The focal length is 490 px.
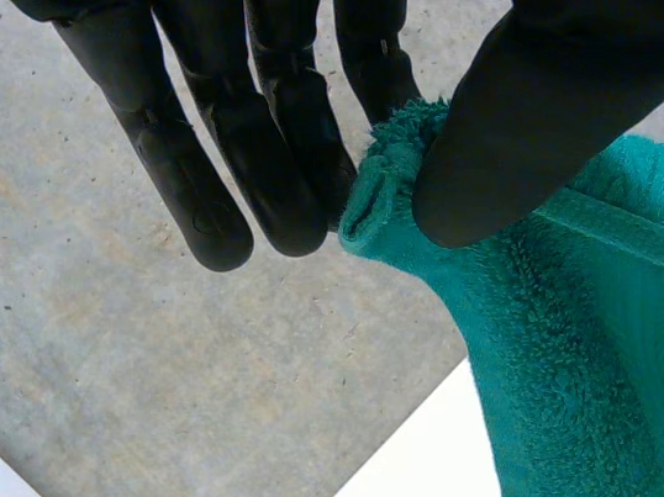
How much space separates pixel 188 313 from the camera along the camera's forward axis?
0.640 m

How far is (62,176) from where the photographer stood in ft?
2.072

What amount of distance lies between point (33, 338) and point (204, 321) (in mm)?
208

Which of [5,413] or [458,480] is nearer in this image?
[458,480]

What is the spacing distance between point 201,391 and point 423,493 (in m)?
0.310

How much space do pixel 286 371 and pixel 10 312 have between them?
35.3 cm

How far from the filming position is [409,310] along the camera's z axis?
2.237 feet

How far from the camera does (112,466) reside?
0.613 meters

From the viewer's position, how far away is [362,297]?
67.4 cm

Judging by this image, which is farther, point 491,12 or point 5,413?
point 491,12

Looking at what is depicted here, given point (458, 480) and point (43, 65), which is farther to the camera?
point (43, 65)

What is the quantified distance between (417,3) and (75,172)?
0.535 m

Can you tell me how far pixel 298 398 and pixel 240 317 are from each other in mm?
135

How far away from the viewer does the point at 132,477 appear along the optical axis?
616 millimetres

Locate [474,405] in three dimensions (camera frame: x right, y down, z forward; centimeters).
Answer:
(16.6, 18.3, 55.4)

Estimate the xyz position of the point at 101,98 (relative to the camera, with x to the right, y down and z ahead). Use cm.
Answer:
(-30.1, -19.7, 64.7)

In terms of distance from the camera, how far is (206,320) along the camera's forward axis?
2.109 feet

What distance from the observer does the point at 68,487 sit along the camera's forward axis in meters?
0.605

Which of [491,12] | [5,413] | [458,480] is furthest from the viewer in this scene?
[491,12]

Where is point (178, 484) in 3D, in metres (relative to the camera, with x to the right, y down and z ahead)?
(-0.199, 0.305, 0.623)

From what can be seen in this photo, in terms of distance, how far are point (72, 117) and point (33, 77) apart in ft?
0.226

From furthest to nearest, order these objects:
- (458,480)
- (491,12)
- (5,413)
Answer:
(491,12) → (5,413) → (458,480)

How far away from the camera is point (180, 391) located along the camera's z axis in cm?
63.2
